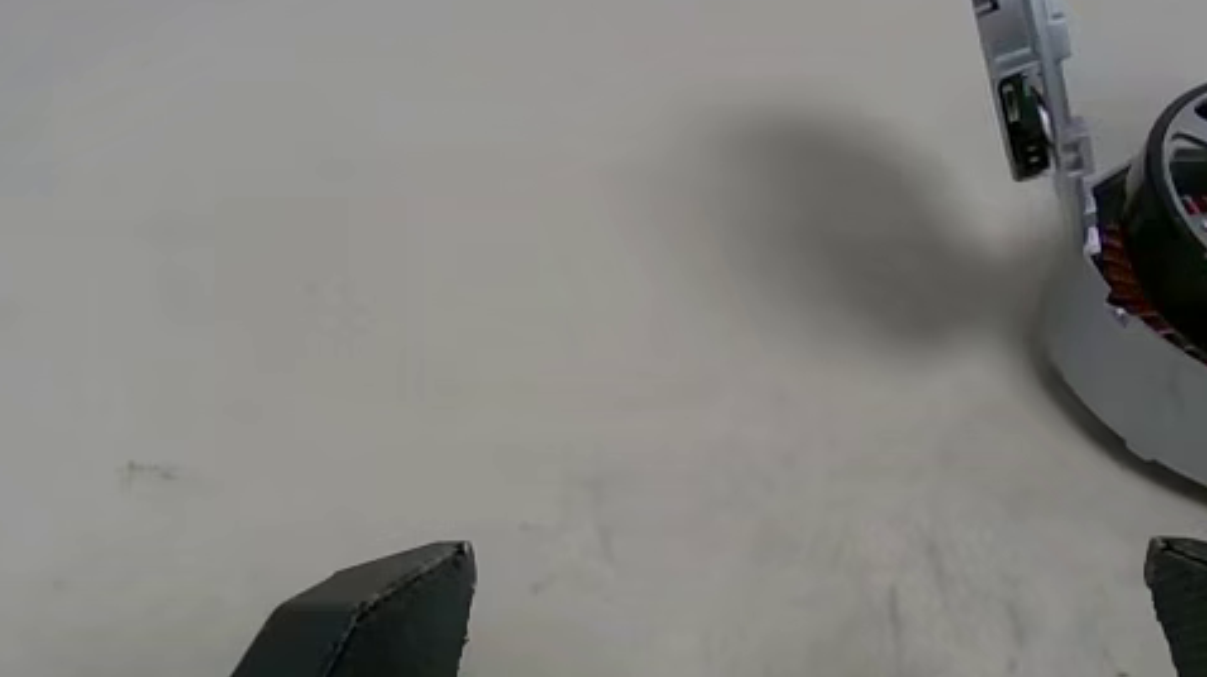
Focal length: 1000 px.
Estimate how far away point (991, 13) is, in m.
0.168
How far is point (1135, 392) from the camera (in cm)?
18.7
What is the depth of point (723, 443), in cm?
18.9
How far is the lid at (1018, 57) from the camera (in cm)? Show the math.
Real span ≈ 1.4 cm
Endpoints: (988, 64), (1070, 47)
Span in pixels = √((1070 − 988)² + (64 − 47)²) = 84 px
Distance from the camera = focal length × real span ÷ span in pixels = 1000 × 1.4 ÷ 84 = 16.7 cm
